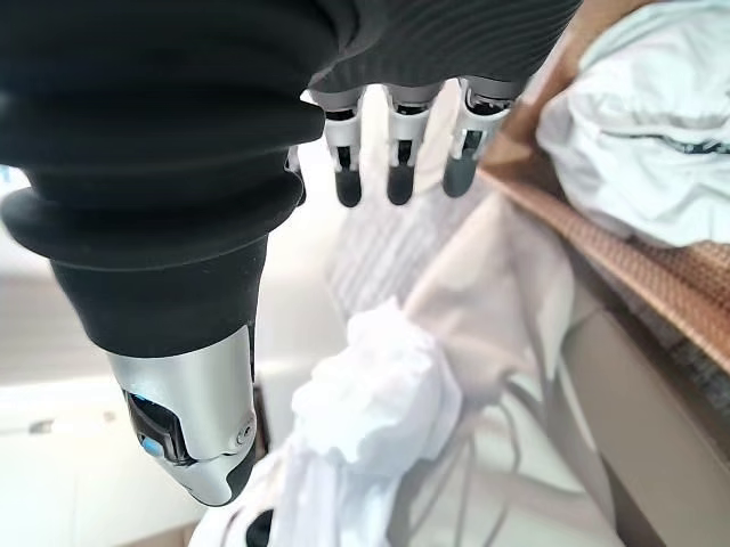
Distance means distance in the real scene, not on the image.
[request] Please compute the straight-line distance between pixel column 476, row 341 and pixel column 200, row 392.
[reply] Approximately 353 mm
[request] Please compute the straight-line distance between pixel column 557, row 496 and pixel column 407, row 46.
[reply] Approximately 365 mm
[request] Please compute the straight-line distance between pixel column 329, row 521 and pixel column 610, row 462.
[reply] Approximately 268 mm
[request] What is the depth value of pixel column 610, row 462?
[reply] Approximately 331 mm
[request] Distance from camera to pixel column 561, row 48: does it exceed 200 mm?
[reply] Yes
[request] How far away from the viewer does pixel column 329, row 521 sit?
[reply] Approximately 348 mm
